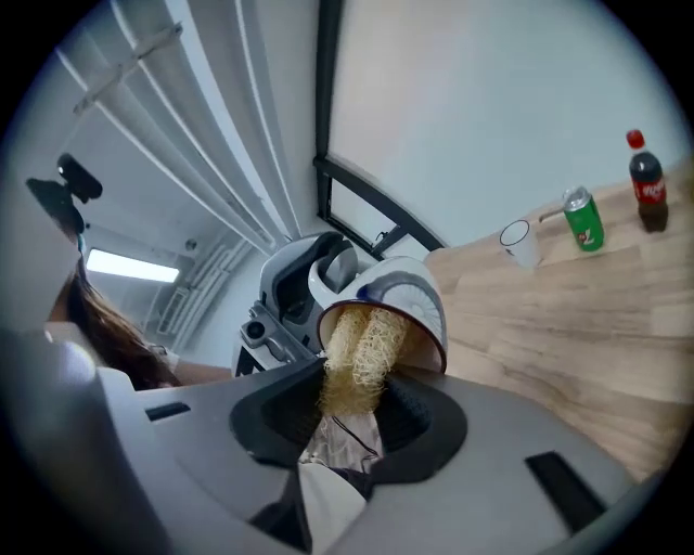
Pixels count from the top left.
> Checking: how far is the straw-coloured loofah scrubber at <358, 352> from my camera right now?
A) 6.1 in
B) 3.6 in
B
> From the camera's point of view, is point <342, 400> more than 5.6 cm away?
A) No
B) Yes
B
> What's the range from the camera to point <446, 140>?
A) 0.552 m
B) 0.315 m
A
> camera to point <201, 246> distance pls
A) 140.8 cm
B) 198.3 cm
B
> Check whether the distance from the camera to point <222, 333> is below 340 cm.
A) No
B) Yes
B
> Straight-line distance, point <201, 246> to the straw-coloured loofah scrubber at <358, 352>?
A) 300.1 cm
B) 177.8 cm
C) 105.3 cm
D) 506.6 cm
A
